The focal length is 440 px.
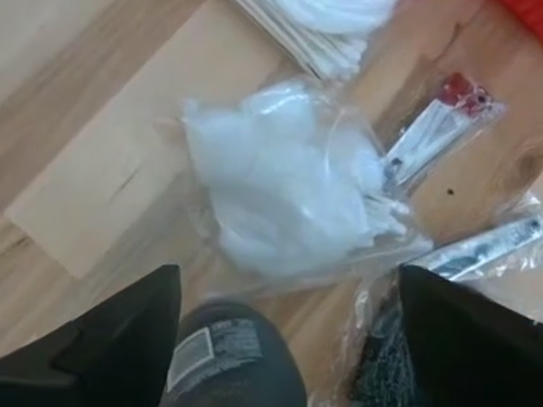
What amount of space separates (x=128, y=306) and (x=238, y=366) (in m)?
0.05

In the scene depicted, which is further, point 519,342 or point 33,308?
point 33,308

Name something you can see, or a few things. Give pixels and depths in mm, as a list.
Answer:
- puffy packet [287, 188]: 164 mm

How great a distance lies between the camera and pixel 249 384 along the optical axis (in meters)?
0.11

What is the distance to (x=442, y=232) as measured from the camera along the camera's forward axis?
213 millimetres

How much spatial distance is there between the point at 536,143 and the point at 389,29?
9.3 centimetres

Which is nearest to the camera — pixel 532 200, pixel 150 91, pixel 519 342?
pixel 519 342

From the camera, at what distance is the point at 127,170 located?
0.19 m

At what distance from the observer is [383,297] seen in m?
0.20

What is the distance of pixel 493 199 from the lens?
0.712 feet

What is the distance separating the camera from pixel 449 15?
219mm

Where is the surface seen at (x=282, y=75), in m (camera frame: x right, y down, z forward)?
(0.005, -0.059, 0.205)

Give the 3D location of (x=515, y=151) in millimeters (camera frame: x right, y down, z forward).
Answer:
(120, -26, 220)

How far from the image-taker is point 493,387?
0.239 ft

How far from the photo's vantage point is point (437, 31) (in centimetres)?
21.8

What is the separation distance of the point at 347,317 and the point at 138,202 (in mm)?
108

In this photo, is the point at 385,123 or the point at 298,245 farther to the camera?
the point at 385,123

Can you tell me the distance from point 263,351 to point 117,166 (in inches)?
4.41
